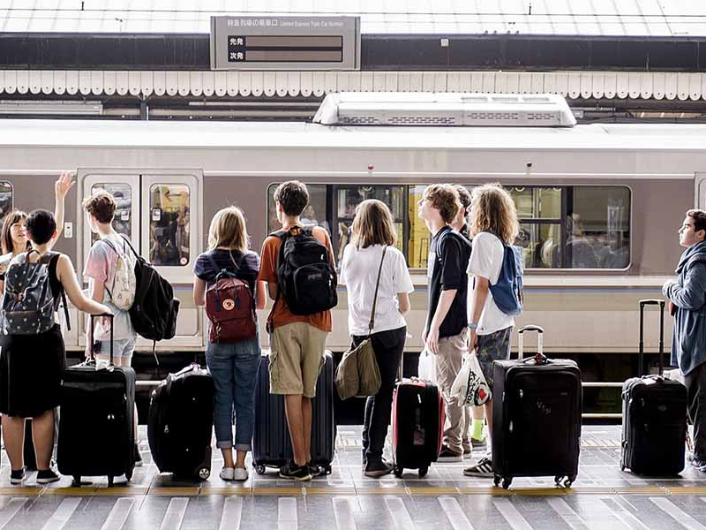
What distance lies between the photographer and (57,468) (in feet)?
20.2

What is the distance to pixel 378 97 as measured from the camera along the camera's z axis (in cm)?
1016

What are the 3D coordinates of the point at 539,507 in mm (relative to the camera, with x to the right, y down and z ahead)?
(1038, 1347, 5729)

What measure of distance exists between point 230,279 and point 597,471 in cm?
267

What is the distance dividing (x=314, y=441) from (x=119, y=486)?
120 cm

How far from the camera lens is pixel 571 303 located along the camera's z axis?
9.75 meters

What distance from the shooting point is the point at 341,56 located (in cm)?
949

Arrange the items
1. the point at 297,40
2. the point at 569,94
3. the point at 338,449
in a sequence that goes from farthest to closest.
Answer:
1. the point at 569,94
2. the point at 297,40
3. the point at 338,449

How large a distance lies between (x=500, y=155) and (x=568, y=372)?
4034 mm

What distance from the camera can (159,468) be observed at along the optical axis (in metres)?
6.23

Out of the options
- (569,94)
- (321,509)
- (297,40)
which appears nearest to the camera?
(321,509)

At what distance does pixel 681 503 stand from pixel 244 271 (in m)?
2.82

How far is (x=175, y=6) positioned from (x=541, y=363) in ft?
29.5

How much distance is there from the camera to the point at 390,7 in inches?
538

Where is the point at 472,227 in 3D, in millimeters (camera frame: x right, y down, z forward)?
(751, -236, 6479)

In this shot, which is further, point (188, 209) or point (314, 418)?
point (188, 209)

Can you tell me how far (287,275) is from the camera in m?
5.95

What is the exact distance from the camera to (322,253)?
6034 mm

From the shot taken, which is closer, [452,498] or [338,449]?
[452,498]

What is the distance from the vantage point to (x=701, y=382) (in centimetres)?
657

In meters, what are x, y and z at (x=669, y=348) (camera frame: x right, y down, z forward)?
(3.11, 0.82, 10.12)

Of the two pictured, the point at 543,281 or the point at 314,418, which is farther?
the point at 543,281

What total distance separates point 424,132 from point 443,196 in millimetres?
3419
